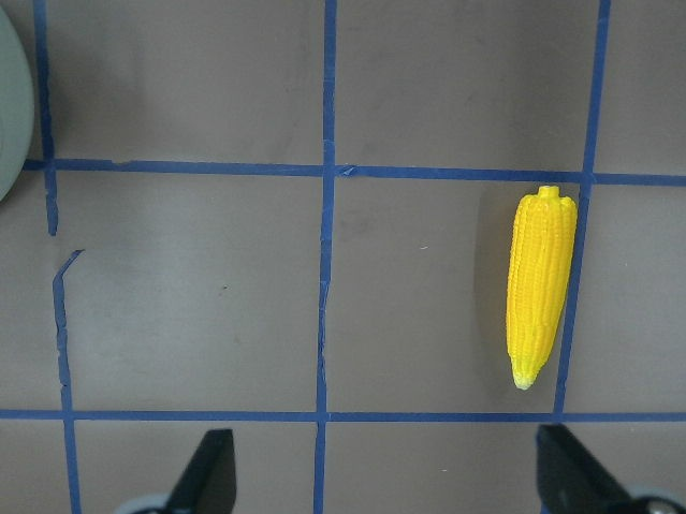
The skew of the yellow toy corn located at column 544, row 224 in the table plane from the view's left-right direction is 87°.
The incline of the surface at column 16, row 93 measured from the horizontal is 23°.
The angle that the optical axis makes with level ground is 78°.
